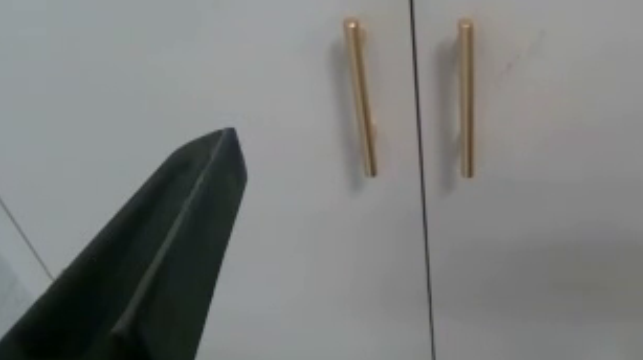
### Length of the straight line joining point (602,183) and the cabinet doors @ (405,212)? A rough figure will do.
189 millimetres

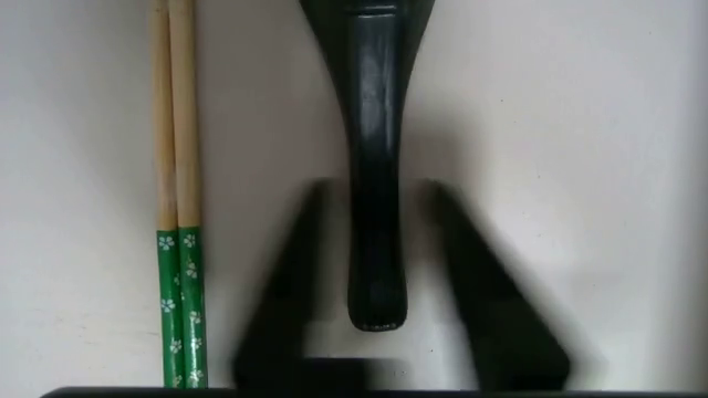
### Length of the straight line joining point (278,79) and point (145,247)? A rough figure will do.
88 millimetres

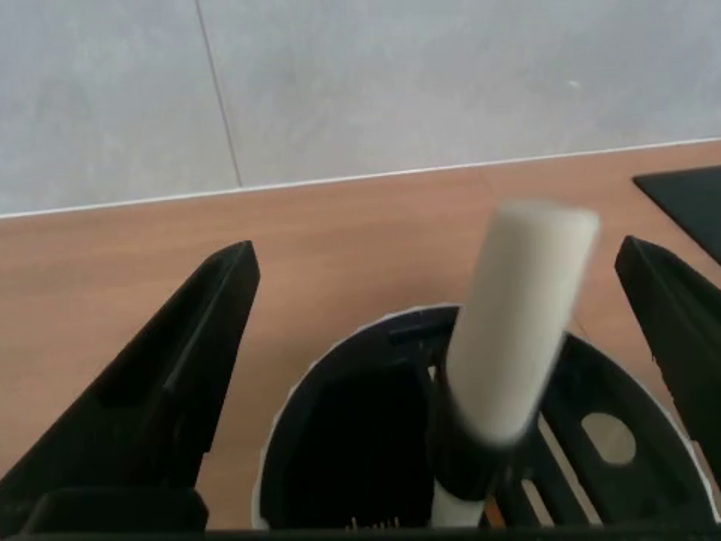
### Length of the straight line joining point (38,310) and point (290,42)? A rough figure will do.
382 millimetres

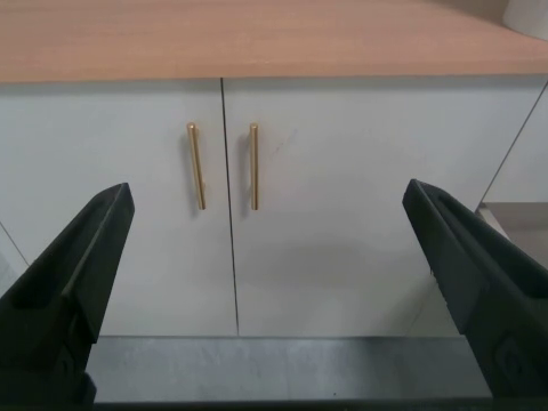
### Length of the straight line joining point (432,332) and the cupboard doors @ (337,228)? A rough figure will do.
474 millimetres

